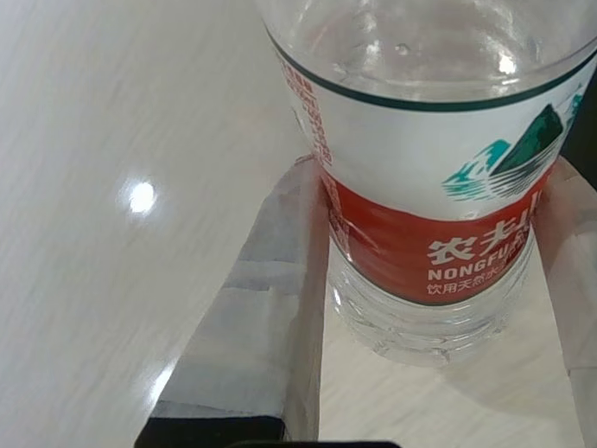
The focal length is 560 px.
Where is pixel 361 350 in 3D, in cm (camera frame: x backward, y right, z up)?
(-24.3, 2.8, -5.4)

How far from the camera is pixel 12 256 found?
1.074ft

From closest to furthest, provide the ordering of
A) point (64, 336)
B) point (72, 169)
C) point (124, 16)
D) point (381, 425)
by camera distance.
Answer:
point (381, 425)
point (64, 336)
point (72, 169)
point (124, 16)

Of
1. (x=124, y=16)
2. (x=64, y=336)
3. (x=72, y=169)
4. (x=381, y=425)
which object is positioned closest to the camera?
(x=381, y=425)

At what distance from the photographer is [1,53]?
0.419 metres

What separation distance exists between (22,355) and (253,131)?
0.160m

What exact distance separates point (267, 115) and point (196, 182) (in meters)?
0.054

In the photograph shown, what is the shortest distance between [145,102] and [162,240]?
10.0 centimetres

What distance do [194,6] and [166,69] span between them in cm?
5.5

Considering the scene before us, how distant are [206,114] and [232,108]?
0.016 metres

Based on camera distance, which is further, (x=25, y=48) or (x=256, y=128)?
(x=25, y=48)

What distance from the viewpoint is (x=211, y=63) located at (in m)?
0.354

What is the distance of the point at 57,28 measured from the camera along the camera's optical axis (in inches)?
16.32

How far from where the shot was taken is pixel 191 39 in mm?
369

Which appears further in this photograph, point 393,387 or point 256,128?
point 256,128

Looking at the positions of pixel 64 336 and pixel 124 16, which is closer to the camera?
pixel 64 336

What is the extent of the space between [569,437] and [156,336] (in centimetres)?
18.6

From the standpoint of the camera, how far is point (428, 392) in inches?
8.97

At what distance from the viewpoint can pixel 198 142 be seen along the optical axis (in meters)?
0.327

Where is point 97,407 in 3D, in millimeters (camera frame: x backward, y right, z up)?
(-271, -89, -82)

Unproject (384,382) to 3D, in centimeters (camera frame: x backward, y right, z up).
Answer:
(-23.5, 3.6, -6.6)

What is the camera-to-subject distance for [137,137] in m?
0.342

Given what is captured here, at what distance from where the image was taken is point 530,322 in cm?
22.6
